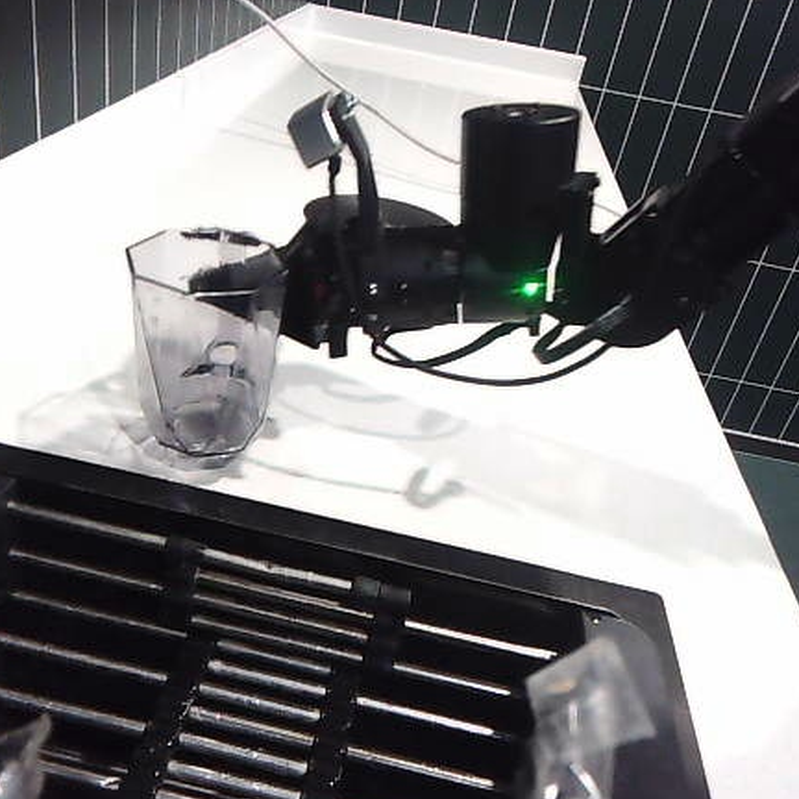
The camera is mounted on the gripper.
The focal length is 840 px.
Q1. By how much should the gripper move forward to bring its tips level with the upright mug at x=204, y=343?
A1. 32.6 centimetres

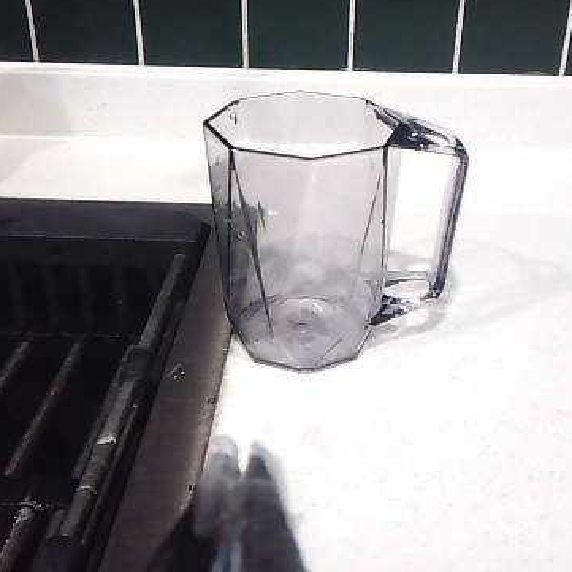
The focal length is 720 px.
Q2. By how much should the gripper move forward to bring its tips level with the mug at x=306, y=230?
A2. 16.1 centimetres

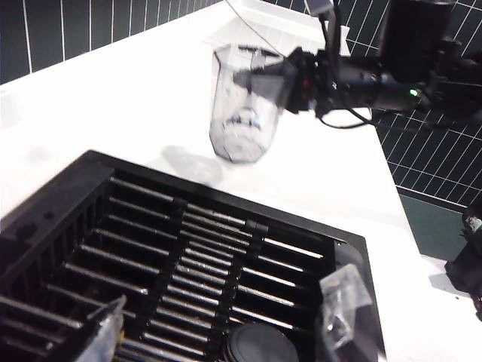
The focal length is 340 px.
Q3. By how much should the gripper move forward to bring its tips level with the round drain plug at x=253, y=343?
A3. 16.7 centimetres

